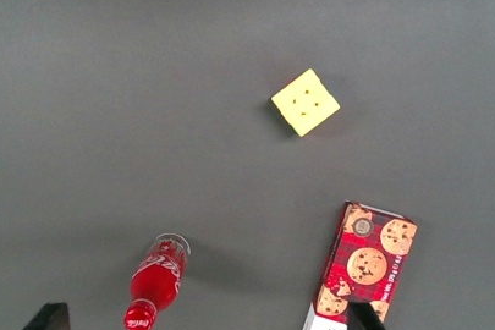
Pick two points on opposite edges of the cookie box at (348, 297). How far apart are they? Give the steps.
Actual size ≈ 9.1 cm
Opposite edges: (318, 287), (388, 311)
Size in pixels = √((388 − 318)² + (311 − 287)²) = 74 px
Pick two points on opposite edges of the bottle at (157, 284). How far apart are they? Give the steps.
Actual size ≈ 5.0 cm
Opposite edges: (135, 274), (176, 294)
Size in pixels = √((176 − 135)² + (294 − 274)²) = 46 px
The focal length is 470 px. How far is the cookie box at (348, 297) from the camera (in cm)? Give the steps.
Distance = focal length × actual size / size in pixels = 470 × 9.1 / 74 = 57.8 cm
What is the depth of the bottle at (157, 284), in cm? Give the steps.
Distance = focal length × actual size / size in pixels = 470 × 5.0 / 46 = 51.1 cm
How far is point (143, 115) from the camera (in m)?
0.603
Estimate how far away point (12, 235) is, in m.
0.631
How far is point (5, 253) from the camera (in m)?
0.635
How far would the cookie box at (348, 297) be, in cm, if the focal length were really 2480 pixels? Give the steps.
Distance = focal length × actual size / size in pixels = 2480 × 9.1 / 74 = 305.0 cm
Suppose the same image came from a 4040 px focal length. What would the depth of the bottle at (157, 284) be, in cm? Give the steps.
Distance = focal length × actual size / size in pixels = 4040 × 5.0 / 46 = 439.1 cm
